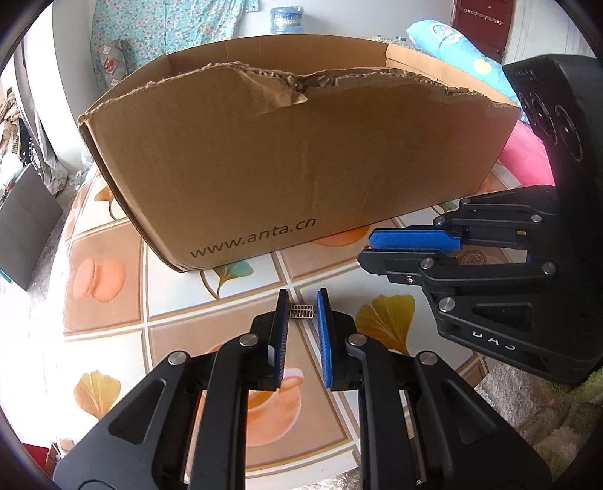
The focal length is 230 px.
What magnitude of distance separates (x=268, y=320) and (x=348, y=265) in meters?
0.071

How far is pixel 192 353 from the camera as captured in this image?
0.351 ft

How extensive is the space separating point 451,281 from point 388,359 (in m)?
0.044

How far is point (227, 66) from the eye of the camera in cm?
5.3

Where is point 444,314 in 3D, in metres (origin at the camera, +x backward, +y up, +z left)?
(-0.074, -0.029, -0.055)

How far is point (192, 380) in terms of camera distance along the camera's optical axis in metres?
0.062

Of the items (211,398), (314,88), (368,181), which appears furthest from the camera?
(368,181)

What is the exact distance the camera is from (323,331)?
0.290 feet

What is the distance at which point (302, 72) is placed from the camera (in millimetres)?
240

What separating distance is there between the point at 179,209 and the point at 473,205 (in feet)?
0.536

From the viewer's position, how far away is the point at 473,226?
106 mm

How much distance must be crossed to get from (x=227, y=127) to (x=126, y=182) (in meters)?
0.047

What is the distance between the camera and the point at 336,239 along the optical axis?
0.517ft

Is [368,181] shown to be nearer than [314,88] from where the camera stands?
No

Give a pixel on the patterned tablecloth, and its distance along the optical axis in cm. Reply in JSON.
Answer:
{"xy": [181, 286], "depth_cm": 13.1}

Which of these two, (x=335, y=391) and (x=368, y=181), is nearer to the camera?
(x=335, y=391)

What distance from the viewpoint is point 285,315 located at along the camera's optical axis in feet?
0.320

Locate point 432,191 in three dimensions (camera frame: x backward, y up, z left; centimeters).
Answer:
(-16.1, 3.8, -10.3)

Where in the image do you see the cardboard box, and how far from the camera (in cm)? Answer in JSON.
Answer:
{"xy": [286, 158], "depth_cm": 9.3}
